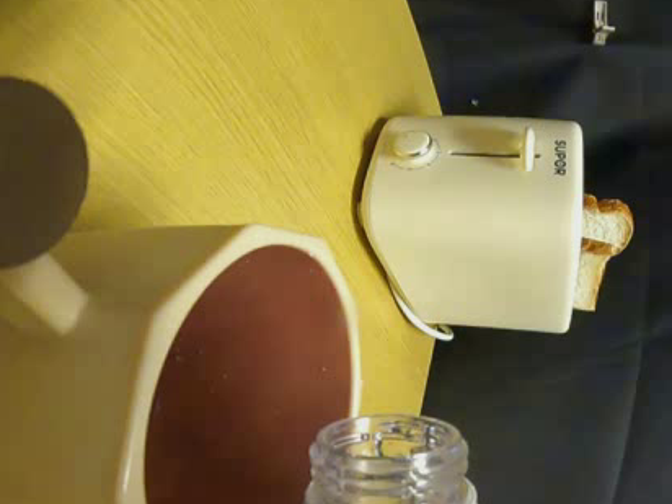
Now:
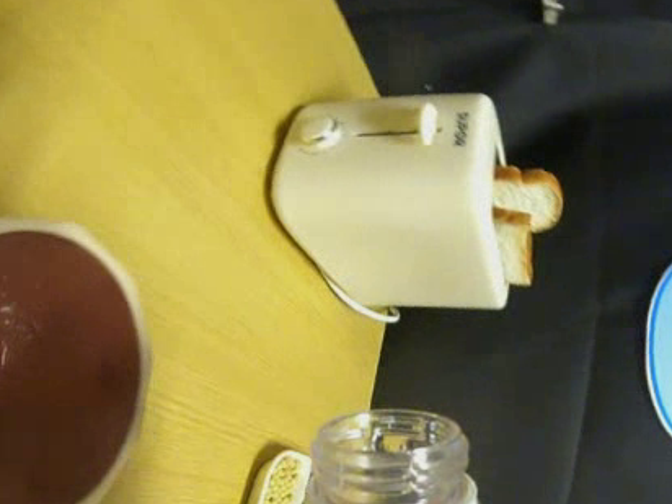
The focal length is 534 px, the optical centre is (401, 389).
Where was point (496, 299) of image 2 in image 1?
[563, 323]
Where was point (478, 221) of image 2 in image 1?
[568, 248]
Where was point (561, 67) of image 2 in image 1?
[608, 90]
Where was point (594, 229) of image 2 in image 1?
[645, 256]
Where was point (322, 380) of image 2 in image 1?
[379, 395]
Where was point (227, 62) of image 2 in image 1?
[325, 67]
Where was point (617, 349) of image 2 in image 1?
[661, 375]
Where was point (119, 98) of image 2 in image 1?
[235, 93]
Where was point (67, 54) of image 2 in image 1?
[188, 38]
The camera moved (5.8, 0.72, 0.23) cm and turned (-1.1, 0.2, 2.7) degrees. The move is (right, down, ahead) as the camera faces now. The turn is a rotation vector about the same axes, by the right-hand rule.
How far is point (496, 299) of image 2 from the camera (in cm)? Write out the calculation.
Match in image 1: (563, 323)
Lens distortion: too large to triangulate
Estimated depth ≈ 45.7 cm
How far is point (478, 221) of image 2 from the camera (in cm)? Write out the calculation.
Match in image 1: (568, 248)
Lens distortion: too large to triangulate
Estimated depth ≈ 34.2 cm
